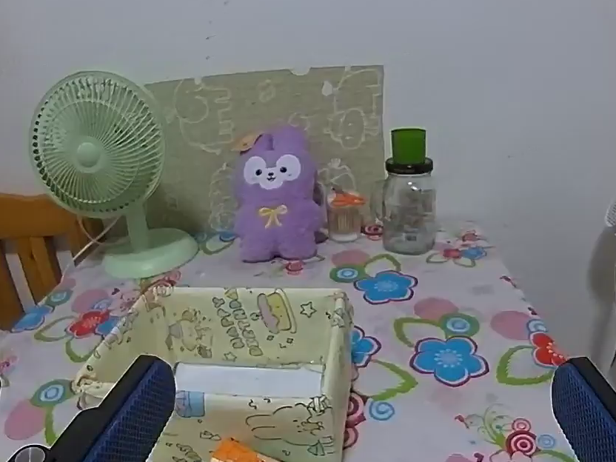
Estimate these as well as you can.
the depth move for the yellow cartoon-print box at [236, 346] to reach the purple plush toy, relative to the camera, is farther
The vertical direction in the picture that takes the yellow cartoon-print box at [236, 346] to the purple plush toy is up.
